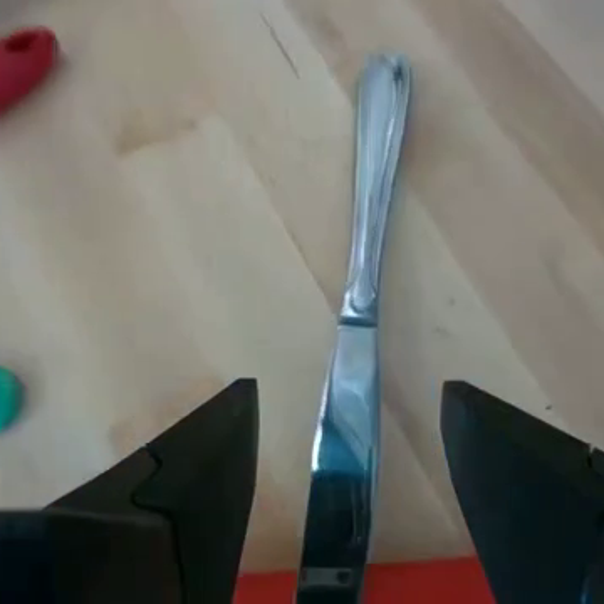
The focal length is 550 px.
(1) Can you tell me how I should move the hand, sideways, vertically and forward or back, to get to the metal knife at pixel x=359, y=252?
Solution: 10 millimetres to the right / 8 millimetres up / 89 millimetres forward
